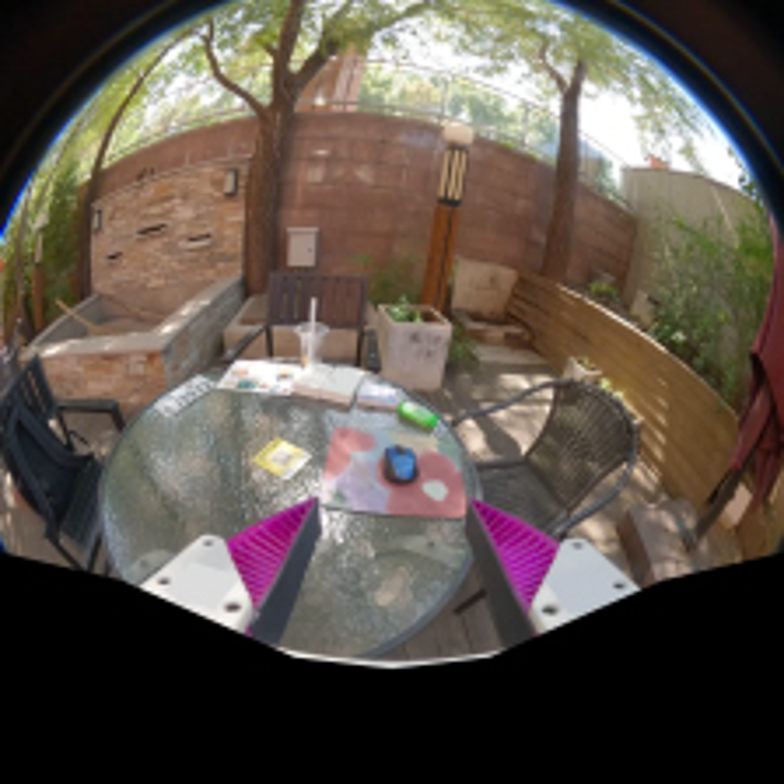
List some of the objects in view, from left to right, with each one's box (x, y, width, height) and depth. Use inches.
- open book: [217, 360, 84, 36], 29.9 in
- black patio chair: [220, 273, 162, 98], 54.6 in
- yellow card: [252, 438, 60, 42], 21.3 in
- gray electrical box: [287, 228, 31, 38], 116.1 in
- clear plastic cup: [294, 322, 35, 49], 30.4 in
- open book: [294, 364, 70, 42], 29.0 in
- pink floral placemat: [322, 427, 144, 91], 20.9 in
- white planter: [378, 304, 74, 88], 80.2 in
- blue computer mouse: [385, 444, 31, 39], 21.1 in
- green object: [399, 402, 39, 28], 27.0 in
- wooden lamp post: [420, 122, 52, 190], 66.5 in
- black patio chair: [452, 382, 185, 160], 35.3 in

